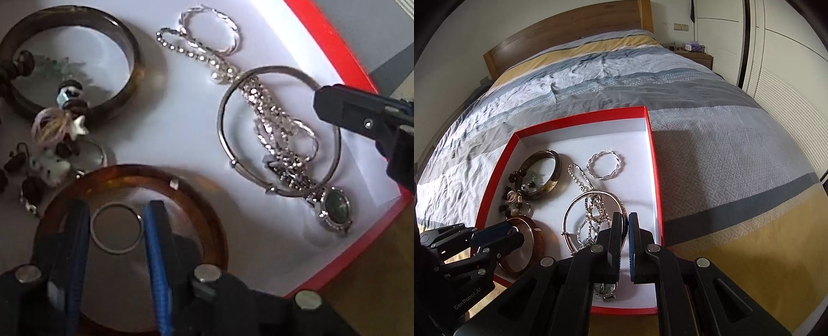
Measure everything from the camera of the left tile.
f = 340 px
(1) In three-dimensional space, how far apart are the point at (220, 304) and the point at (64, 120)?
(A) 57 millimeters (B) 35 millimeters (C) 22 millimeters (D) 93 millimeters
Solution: (D)
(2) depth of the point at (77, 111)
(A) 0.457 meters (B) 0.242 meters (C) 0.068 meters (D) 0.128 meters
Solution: (D)
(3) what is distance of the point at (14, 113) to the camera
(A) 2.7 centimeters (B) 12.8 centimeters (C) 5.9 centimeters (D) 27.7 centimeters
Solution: (B)
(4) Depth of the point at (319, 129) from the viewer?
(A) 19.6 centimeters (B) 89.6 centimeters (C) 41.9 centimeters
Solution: (A)
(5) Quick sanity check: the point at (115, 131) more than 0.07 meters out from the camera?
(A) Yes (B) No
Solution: (A)
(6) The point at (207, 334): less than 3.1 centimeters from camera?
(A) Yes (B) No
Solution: (B)
